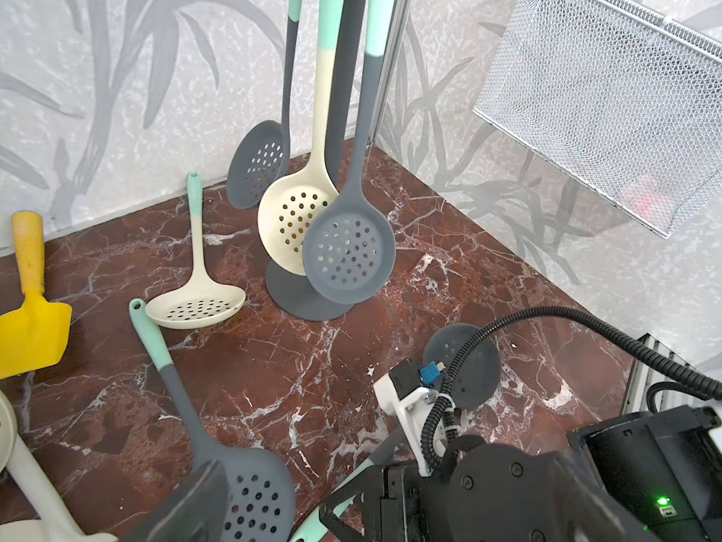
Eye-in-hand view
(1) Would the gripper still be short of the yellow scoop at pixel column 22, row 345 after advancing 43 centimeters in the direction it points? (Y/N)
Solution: N
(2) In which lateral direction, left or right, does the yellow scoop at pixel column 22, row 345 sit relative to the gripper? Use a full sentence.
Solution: Relative to the gripper, the yellow scoop at pixel column 22, row 345 is on the left.
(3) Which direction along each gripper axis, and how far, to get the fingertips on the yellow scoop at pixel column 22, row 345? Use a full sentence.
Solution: It's 36.6 centimeters to the left, 11.1 centimeters down and 21.0 centimeters forward.
